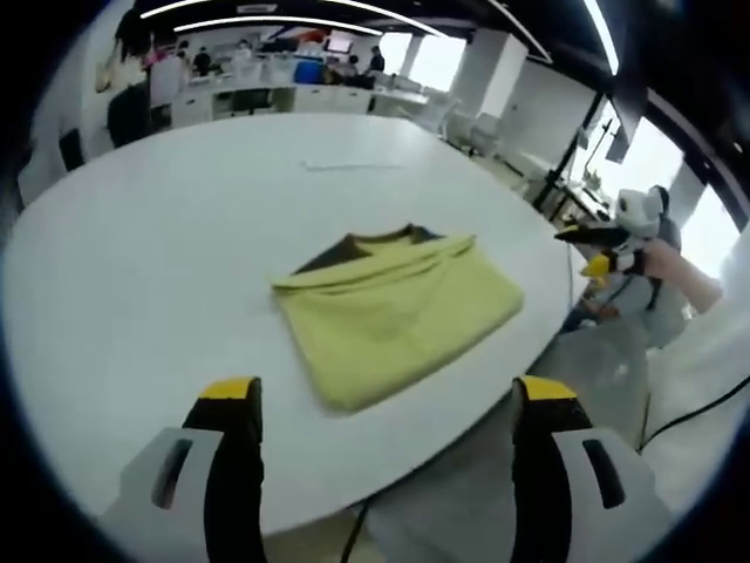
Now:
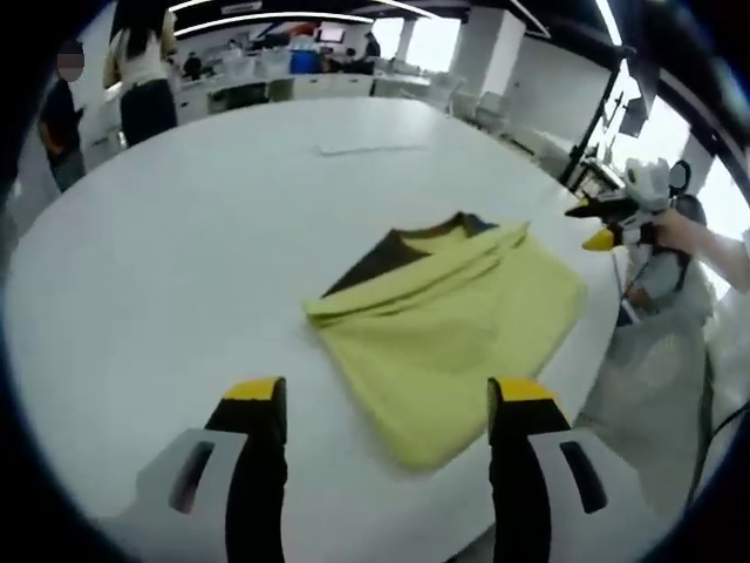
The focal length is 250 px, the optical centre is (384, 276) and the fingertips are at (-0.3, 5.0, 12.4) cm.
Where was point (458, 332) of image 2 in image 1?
[384, 314]
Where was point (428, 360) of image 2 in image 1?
[355, 330]
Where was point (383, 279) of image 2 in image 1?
[333, 269]
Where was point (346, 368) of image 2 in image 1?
[293, 327]
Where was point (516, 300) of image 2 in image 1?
[443, 297]
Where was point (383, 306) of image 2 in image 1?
[328, 287]
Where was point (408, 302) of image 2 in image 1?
[349, 286]
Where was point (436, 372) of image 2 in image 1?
[360, 338]
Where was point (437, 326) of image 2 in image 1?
[368, 307]
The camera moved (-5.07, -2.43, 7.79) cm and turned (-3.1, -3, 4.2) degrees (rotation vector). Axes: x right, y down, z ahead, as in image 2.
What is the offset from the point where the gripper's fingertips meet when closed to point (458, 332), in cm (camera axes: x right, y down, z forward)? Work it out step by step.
In image 1: (384, 314)
Lens distortion: too large to triangulate
Depth by eye ≈ 22.2 cm
Right of the camera ≈ 6.9 cm
Down from the camera ≈ 5.3 cm
From the fingertips = (right, down, depth) - fingertips = (6.9, 5.3, 22.2) - (-0.3, 5.0, 12.4) = (7.2, 0.3, 9.8) cm
Between the fingers? no
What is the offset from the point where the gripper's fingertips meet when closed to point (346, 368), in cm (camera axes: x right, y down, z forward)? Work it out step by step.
In image 1: (293, 327)
Lens distortion: small
Corrected for the turn = (293, 327) rotated by (3.1, 3, -4.2) degrees = (312, 318)
Parallax in y = 318 - 368 = -50 px
Pixels from centre = 318 - 276 = 42 px
Depth = (focal length × move down - pixels from centre × move ahead) / parallax = (250 × (-2.43) - 42 × 7.79) / (-50) = (-607.5 - 327.18) / (-50) = -934.68 / (-50) = 18.7 cm
Right of the camera ≈ -3.1 cm
Down from the camera ≈ 7.4 cm
From the fingertips = (right, down, depth) - fingertips = (-3.1, 7.4, 18.7) - (-0.3, 5.0, 12.4) = (-2.8, 2.4, 6.3) cm
Between the fingers? no
